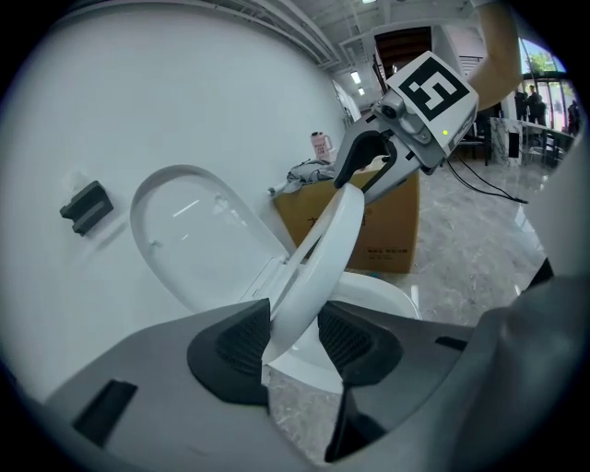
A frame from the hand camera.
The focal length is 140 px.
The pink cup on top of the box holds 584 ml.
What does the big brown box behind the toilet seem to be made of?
It seems to be made of cardboard.
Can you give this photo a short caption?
Two grippers handle the seat of a white toilet in a bright indoor space.
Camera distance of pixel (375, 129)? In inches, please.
5.2 inches
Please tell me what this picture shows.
A wide fisheye view shows two grippers at a raised white toilet seat, with a brown box topped by grey cloth and a pink cup behind it, and people in the far background.
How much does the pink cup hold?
The pink cup holds 584 ml.
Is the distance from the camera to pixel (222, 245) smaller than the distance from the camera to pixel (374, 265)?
yes
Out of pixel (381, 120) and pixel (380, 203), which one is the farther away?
pixel (380, 203)
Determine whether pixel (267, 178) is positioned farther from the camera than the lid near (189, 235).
yes
